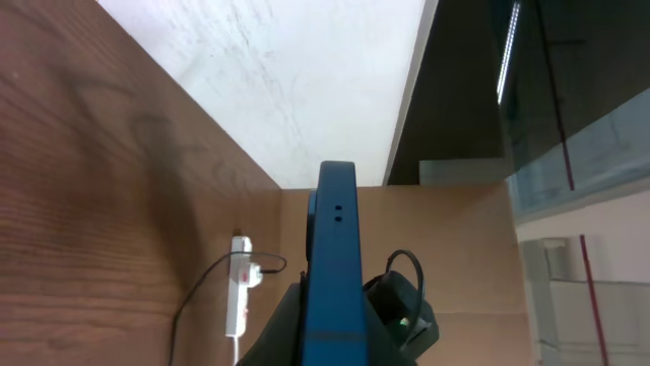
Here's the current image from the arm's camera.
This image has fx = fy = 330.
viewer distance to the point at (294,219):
116.8 centimetres.
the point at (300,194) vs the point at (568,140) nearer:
The point at (300,194).
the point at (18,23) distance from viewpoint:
27.2 centimetres.
